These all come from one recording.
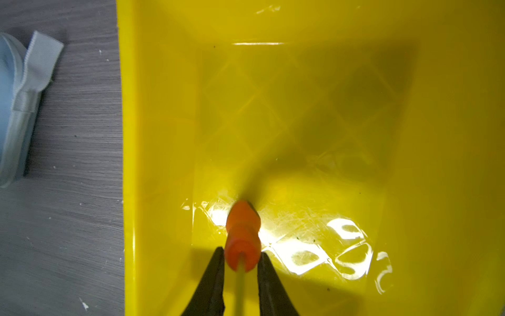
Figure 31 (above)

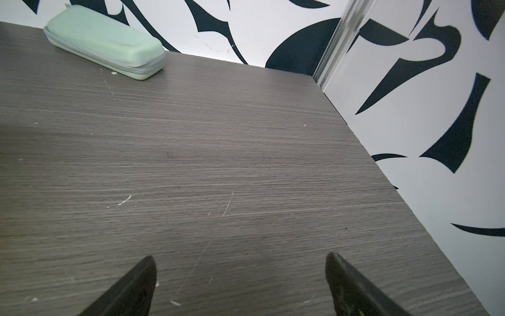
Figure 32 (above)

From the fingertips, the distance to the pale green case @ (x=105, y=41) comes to 31.0 cm.
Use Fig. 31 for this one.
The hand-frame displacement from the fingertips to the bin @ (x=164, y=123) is 5.1 cm to the left, 5.4 cm up and 5.2 cm forward.
